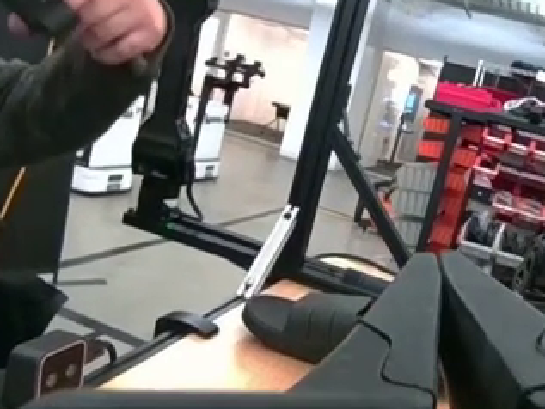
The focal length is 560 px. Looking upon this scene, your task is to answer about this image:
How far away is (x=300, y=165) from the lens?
0.786m

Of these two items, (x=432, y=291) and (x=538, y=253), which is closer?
(x=432, y=291)

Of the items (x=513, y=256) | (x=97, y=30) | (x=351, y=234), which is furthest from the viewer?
(x=351, y=234)

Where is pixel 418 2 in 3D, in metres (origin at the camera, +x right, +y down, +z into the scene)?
(1.210, -1.681, 4.418)

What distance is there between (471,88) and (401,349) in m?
2.522

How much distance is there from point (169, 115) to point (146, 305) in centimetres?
178.7

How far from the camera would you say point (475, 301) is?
0.078 meters

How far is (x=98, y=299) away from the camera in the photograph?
245.3 cm

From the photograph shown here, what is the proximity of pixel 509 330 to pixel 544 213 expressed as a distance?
2.194 meters

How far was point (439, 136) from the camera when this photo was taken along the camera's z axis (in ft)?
8.001

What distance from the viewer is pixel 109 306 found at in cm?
241.8

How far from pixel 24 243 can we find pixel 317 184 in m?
1.865

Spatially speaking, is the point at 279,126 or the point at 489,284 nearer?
the point at 489,284

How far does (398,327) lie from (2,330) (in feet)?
2.830

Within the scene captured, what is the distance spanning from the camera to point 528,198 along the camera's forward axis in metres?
2.094

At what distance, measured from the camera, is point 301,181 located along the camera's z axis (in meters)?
0.783

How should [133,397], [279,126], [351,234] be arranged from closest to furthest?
[133,397]
[351,234]
[279,126]

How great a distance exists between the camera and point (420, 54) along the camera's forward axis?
4.450 meters

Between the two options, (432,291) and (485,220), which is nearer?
(432,291)

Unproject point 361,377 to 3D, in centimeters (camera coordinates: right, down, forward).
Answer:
(1.0, 1.8, 5.9)

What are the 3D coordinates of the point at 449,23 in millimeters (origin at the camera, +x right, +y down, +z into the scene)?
(1455, -1499, 4349)

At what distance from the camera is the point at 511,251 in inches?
80.71
